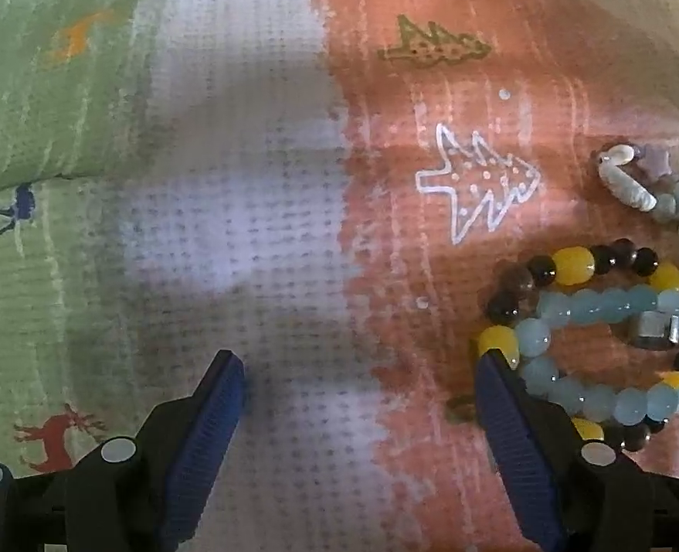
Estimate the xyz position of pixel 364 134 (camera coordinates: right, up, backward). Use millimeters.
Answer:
(7, 42, -135)

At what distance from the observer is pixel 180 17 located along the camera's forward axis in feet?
0.520

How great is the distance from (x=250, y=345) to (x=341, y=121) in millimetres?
70

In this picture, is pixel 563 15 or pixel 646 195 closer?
pixel 646 195

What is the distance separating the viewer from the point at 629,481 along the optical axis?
0.213 ft

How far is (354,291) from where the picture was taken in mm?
133

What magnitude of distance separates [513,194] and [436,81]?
0.044m

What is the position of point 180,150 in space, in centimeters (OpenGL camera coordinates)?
(-4.9, 3.8, -13.7)

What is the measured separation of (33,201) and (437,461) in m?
0.143

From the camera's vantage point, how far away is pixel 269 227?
13.1 centimetres

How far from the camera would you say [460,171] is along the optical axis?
13.9 cm

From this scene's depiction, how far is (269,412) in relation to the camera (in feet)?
0.406

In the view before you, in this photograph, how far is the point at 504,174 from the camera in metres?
0.141

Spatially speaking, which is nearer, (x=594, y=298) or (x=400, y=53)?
(x=594, y=298)

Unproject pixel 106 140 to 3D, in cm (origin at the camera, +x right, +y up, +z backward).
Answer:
(-7.9, 4.5, -14.3)

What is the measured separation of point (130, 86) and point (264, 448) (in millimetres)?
129

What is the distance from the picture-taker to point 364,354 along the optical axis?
12.9 centimetres

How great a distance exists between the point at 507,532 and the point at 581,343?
0.061 meters

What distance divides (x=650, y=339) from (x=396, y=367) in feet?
0.274

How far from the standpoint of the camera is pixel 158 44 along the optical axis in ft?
0.507

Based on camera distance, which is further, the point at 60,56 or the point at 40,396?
the point at 60,56
